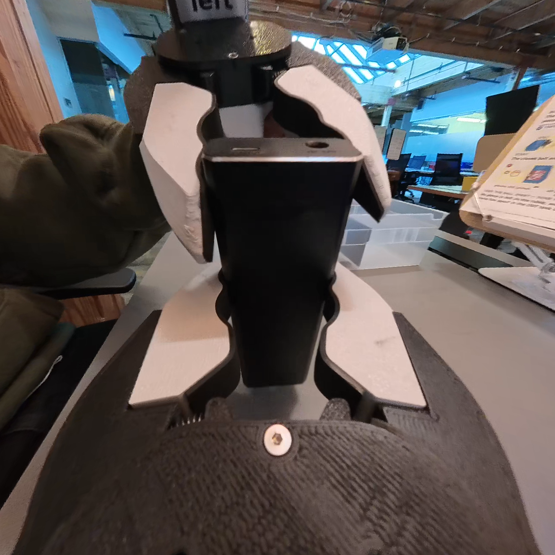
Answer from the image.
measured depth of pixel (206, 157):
0.070 m
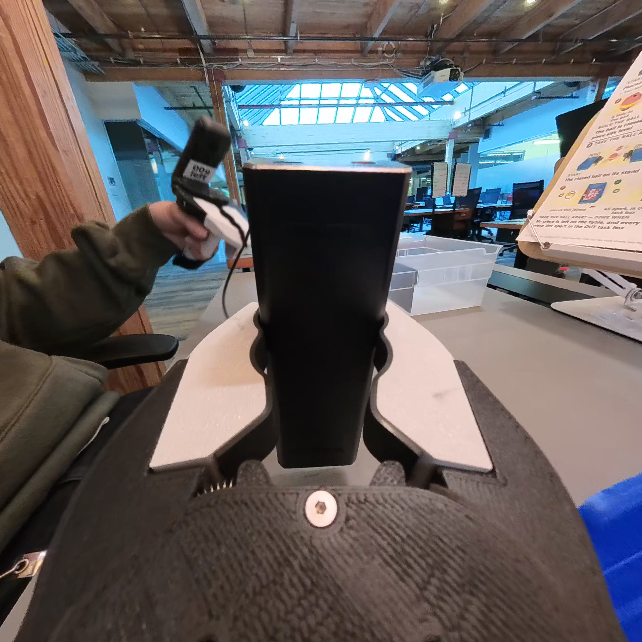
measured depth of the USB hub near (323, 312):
0.100 m
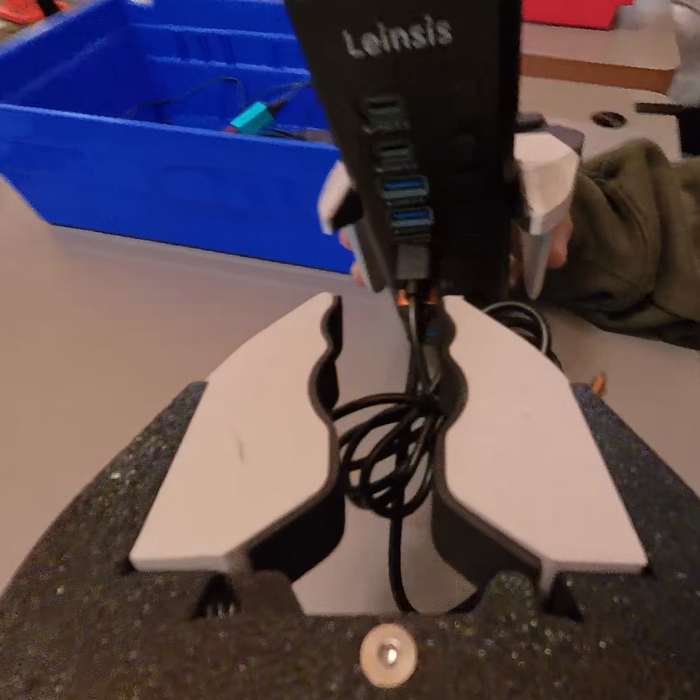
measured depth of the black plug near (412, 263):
0.159 m
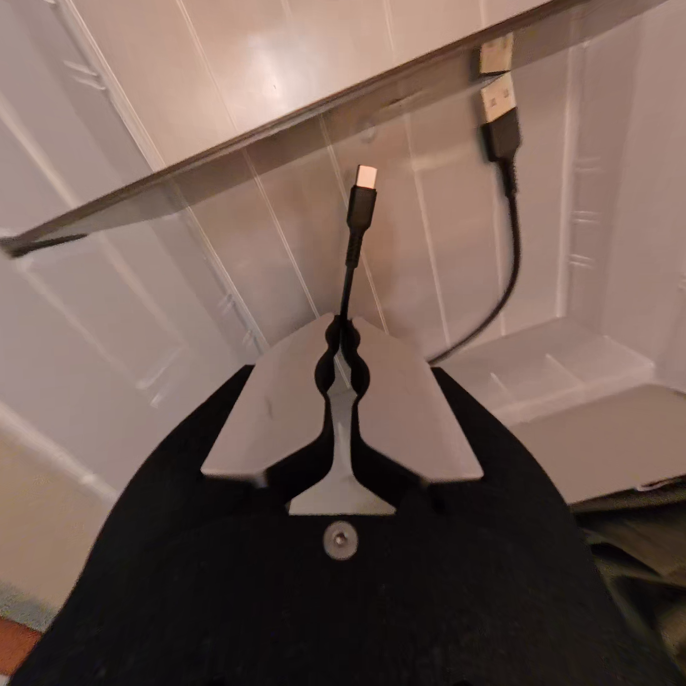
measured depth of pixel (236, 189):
0.130 m
